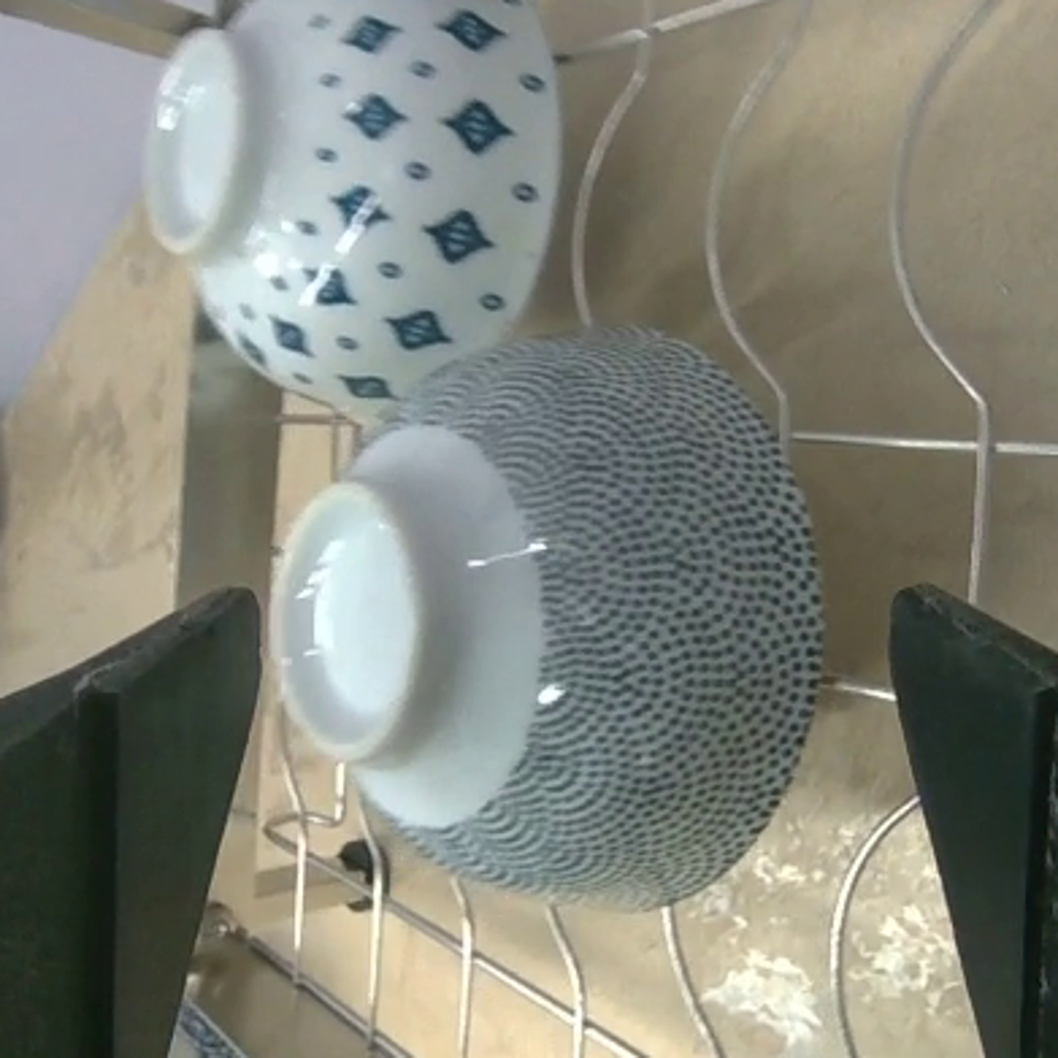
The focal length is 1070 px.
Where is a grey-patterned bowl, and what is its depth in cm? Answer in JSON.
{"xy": [547, 607], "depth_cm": 16.6}
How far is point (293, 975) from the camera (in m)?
0.30
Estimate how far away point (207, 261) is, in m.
0.24
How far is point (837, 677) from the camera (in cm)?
23.1
